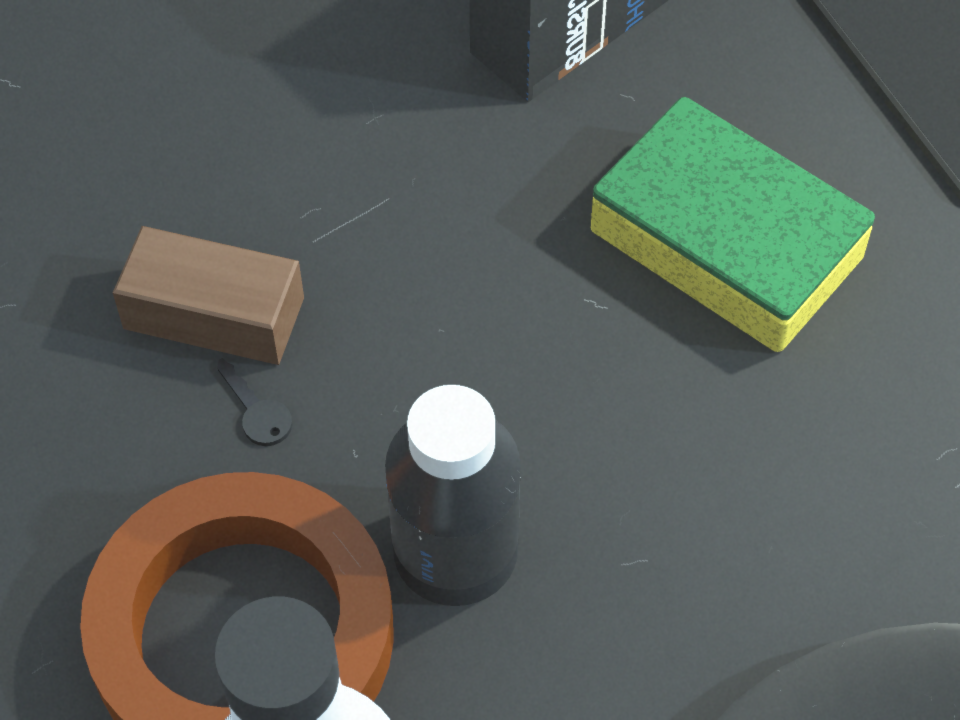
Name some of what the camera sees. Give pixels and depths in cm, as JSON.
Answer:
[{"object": "sponge", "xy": [731, 222], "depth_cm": 81.2}]

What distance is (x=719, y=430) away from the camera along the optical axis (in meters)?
0.798

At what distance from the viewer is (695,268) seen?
2.658ft

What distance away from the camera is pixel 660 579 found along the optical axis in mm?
764

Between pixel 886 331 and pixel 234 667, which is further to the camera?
pixel 886 331

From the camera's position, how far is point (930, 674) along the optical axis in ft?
2.396

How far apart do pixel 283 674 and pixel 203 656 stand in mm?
258

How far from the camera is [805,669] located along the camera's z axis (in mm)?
729

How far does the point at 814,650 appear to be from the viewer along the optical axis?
2.401ft

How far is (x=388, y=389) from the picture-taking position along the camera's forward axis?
0.808 meters

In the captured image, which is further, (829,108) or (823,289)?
(829,108)

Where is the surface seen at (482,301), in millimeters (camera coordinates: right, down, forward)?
(1, -24, 830)

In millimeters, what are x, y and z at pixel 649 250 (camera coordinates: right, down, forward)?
(70, -45, 824)

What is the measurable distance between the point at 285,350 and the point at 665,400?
0.510 feet

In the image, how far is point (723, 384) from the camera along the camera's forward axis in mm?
809

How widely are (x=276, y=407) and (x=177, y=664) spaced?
0.113m

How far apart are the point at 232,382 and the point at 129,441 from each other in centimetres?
4.7

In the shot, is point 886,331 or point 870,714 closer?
point 870,714
